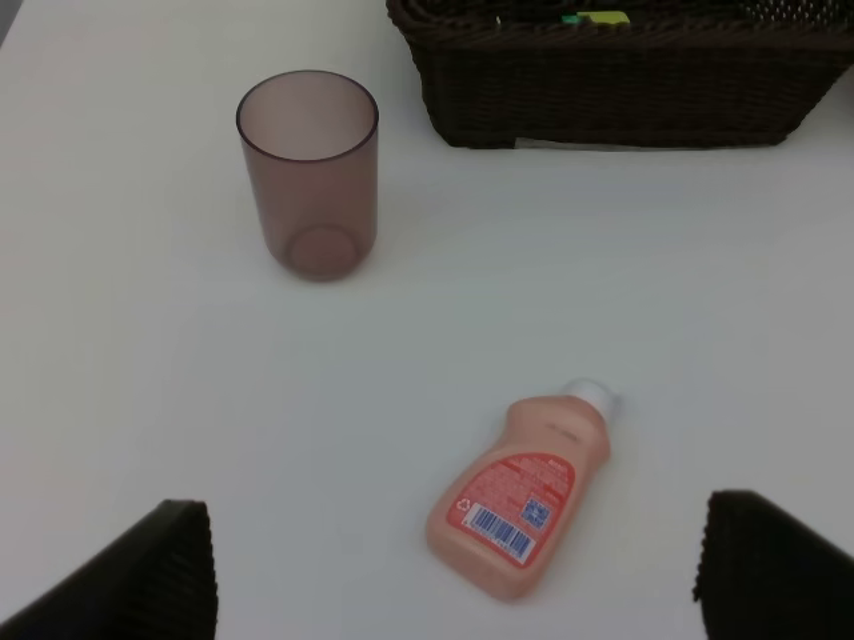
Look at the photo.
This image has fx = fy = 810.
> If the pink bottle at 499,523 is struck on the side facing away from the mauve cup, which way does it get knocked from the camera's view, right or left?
left
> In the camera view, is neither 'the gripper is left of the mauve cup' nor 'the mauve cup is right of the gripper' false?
no
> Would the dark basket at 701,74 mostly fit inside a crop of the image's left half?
no
